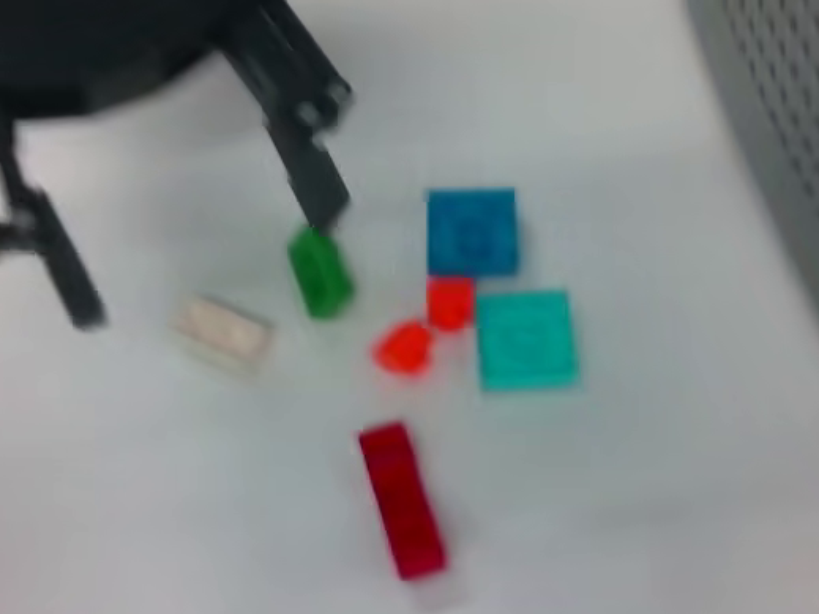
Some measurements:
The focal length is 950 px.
the blue block at (471, 221) width (real) (millimetres) ... 32
the small green block at (322, 280) z-depth (millimetres) ... 333
the small green block at (322, 280) max extent (millimetres) ... 33
